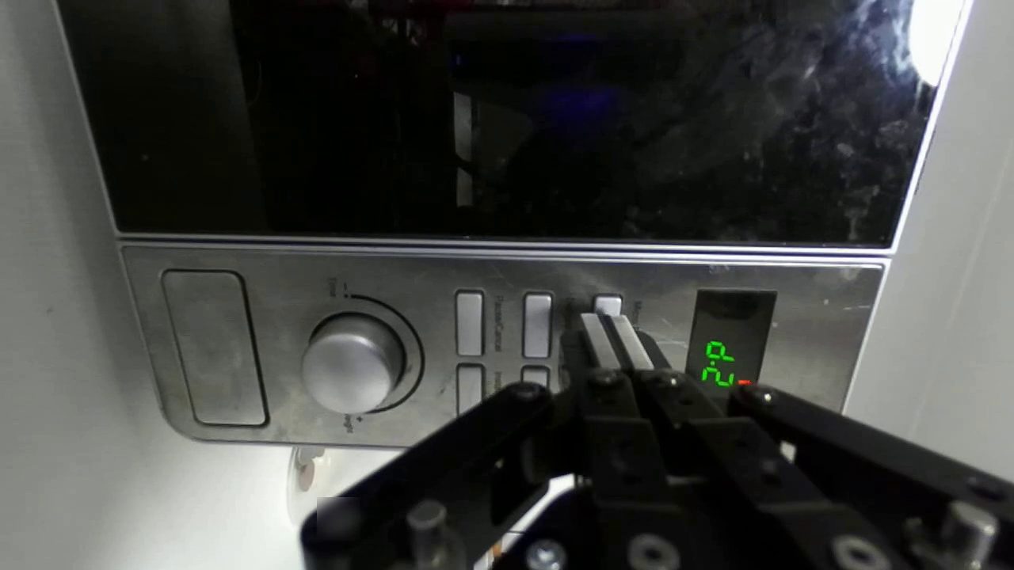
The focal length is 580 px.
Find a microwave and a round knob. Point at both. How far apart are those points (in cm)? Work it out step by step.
Microwave: pixel (417, 176), depth ≈ 17.4 cm
Round knob: pixel (353, 357), depth ≈ 18.5 cm
Offset across the image ≈ 6.0 cm
Depth offset = 18.5 - 17.4 = 1.1 cm
Total distance = √(offset across the image² + depth offset²) = √(6.0² + 1.1²) = 6.1 cm
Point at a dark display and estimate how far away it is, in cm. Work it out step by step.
Position in the image: (733, 313)
Edges: (691, 332), (765, 344)
Apparent size = √((765 - 691)² + (344 - 332)²) = 75 px
Real size ≈ 2.4 cm
Depth = focal length · real size / apparent size = 580 · 2.4 / 75 = 18.6 cm
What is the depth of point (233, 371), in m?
0.202
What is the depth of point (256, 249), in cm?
18.5
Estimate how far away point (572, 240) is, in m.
0.179
